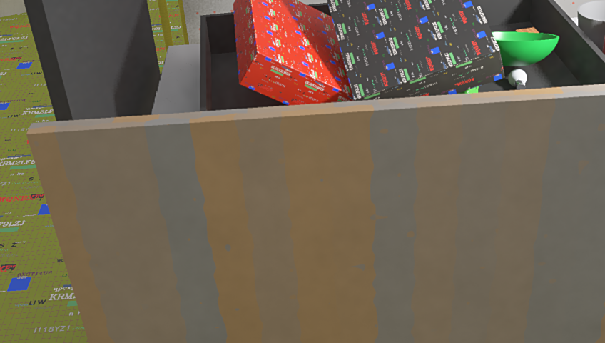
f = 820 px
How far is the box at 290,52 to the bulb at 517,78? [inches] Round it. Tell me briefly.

That's roughly 15 inches.

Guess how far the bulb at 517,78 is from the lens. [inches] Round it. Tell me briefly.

Estimated at 50 inches.

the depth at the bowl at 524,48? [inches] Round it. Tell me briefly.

48 inches, roughly.

